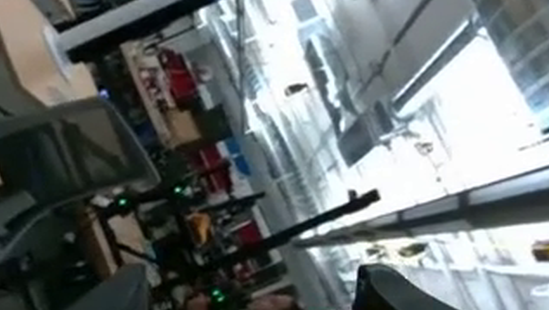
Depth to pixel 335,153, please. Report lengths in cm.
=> 560.1 centimeters
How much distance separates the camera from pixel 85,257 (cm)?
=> 204.5 centimeters
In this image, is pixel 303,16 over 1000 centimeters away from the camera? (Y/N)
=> N
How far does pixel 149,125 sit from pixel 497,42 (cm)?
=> 292.9 centimeters
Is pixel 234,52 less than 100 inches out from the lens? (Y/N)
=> N
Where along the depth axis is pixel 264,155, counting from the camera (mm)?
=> 5614 millimeters
